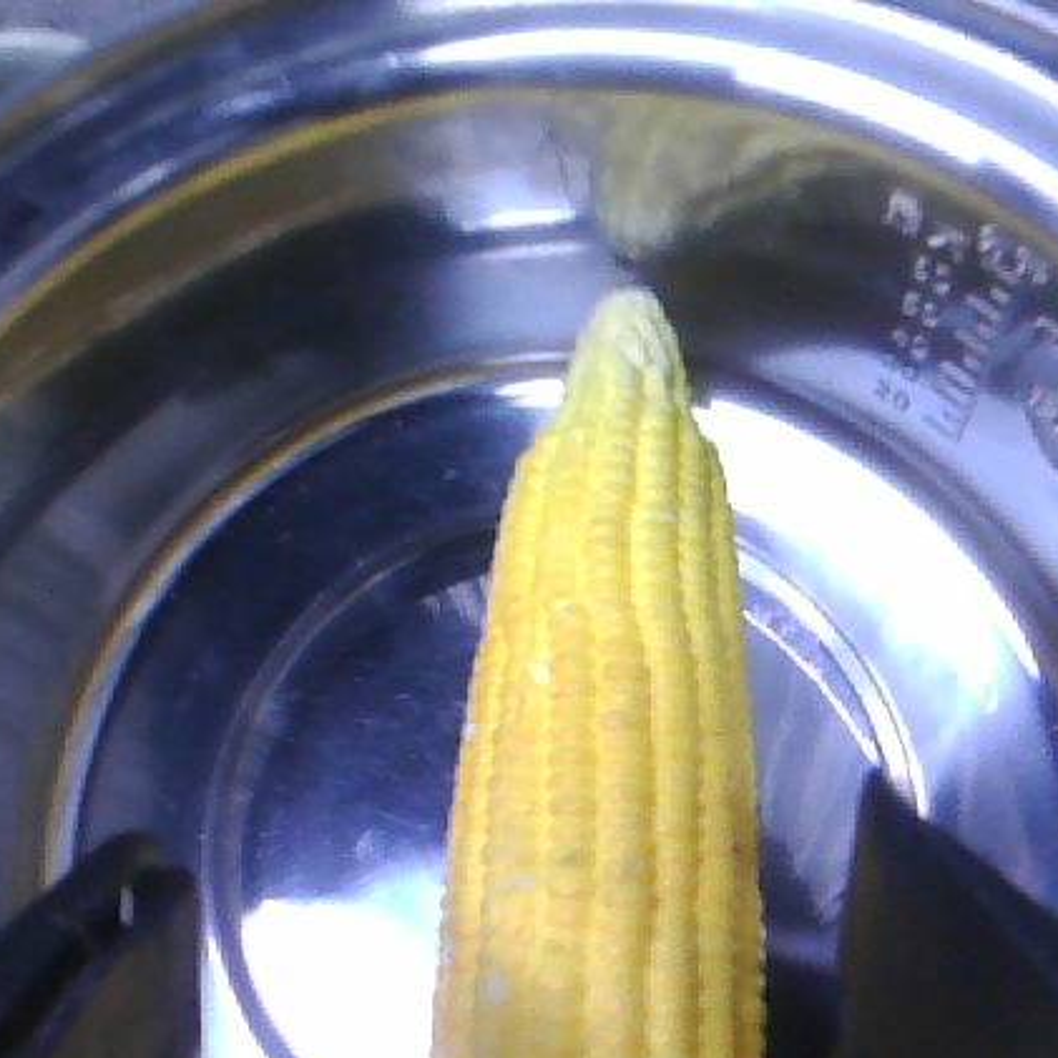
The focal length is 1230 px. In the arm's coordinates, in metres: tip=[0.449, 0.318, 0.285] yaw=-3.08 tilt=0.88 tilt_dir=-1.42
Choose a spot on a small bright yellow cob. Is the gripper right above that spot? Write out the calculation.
Small bright yellow cob: at (599, 1003)
Where the gripper would land: (541, 961)
Error right in the picture ≈ 0.006 m
Error up in the picture ≈ -0.004 m
Picture right, in the arm's axes = (cos(yaw), sin(yaw)) = (cos(-3.08), sin(-3.08)) = (-0.998, -0.062)
Picture up, in the arm's axes = (-sin(yaw), cos(yaw)) = (0.062, -0.998)
Move = error right · picture right + error up · picture up = 0.006 · (-0.998, -0.062) + (-0.004) · (0.062, -0.998) = (-0.006, 0.004) m
Target = tip + move = (0.449, 0.318) + (-0.006, 0.004) = (0.443, 0.322) m
Distance to move = √((-0.006)² + 0.004²) = 0.007 m
Lined up (within 0.02 m)? 0.007 < 0.02, so yes
